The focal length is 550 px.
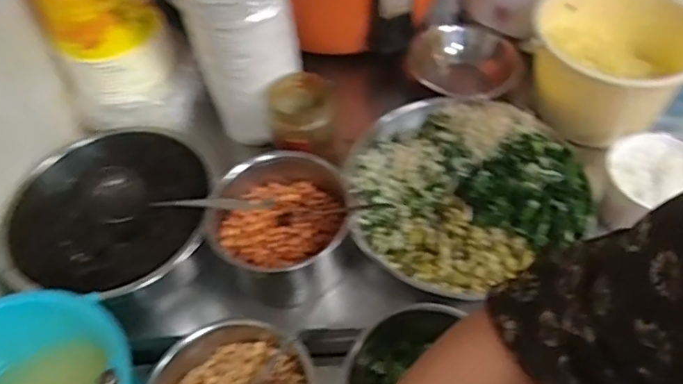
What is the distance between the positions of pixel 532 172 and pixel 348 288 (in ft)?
0.858

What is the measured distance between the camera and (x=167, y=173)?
677 mm

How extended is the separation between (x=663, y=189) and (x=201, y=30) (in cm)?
57.1

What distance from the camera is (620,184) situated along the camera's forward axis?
62.3 cm

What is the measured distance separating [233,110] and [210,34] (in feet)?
0.409

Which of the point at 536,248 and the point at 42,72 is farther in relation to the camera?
the point at 42,72

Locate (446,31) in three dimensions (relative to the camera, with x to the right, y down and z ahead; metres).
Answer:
(0.163, -0.250, 0.837)

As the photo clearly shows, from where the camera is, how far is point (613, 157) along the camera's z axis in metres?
0.642

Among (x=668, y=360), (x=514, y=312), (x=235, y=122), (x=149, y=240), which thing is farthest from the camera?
(x=235, y=122)

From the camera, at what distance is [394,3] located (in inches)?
30.25

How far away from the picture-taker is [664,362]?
242 mm

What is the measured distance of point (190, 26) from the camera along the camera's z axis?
0.650m

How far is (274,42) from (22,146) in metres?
0.316

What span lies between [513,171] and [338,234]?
0.716 feet

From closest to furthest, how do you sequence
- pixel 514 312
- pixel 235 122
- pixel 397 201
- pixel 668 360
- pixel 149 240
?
pixel 668 360
pixel 514 312
pixel 149 240
pixel 397 201
pixel 235 122

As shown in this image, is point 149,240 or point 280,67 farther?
point 280,67

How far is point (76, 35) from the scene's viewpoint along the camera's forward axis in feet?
2.210

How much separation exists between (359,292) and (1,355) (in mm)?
357

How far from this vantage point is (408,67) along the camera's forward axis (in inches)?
32.02

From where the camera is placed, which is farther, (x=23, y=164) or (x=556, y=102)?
(x=556, y=102)

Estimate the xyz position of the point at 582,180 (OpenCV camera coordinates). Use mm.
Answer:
(293, -13, 649)

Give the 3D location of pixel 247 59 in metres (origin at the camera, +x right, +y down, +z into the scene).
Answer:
(-0.113, -0.162, 0.673)

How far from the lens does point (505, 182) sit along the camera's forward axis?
2.085 feet
